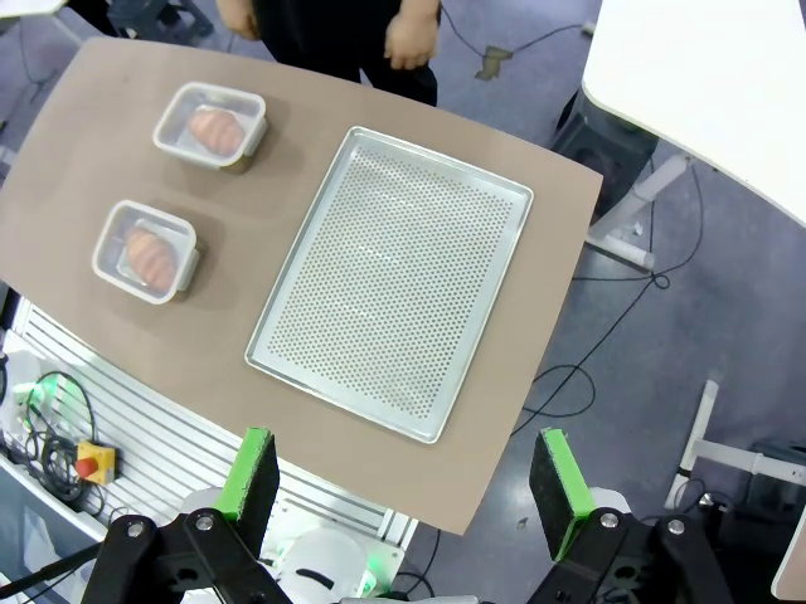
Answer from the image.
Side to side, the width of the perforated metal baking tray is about 30.6 cm.
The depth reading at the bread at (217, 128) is 71.3 cm.
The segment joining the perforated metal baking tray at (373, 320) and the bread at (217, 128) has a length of 44.1 cm.
